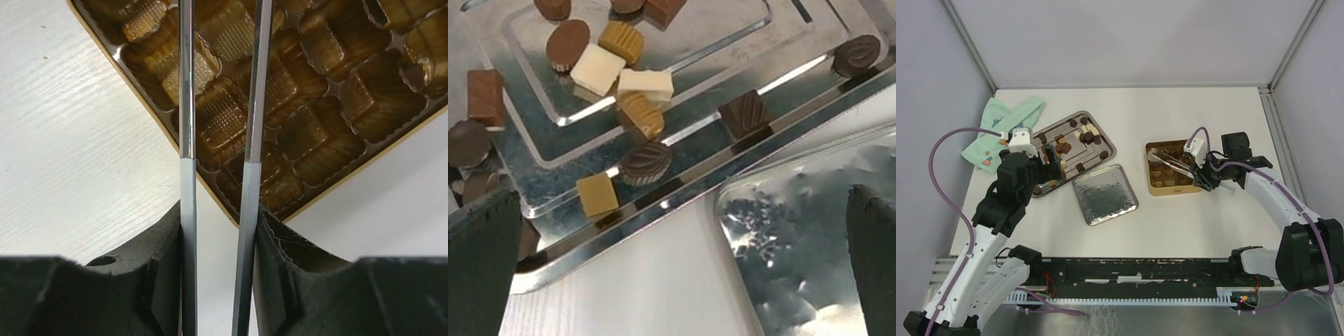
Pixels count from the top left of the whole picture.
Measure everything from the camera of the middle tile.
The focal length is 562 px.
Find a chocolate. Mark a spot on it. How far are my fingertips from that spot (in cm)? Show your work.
Where the fingertips would meet: pixel (681, 197), depth ≈ 14.9 cm
Chocolate: pixel (621, 43), depth ≈ 36.7 cm
Forward = object depth - fingertip depth = 36.7 - 14.9 = 21.8 cm
Right of the fingertips ≈ -4.2 cm
Down from the fingertips ≈ -7.3 cm
Distance = √(forward² + right² + down²) = √(21.8² + (-4.2)² + (-7.3)²) = 23.4 cm
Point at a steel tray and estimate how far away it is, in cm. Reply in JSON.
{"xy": [714, 28], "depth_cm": 40.2}
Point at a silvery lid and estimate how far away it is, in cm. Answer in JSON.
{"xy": [807, 256], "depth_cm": 36.1}
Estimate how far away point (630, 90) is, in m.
0.363
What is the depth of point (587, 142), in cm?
36.5
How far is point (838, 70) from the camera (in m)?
0.403
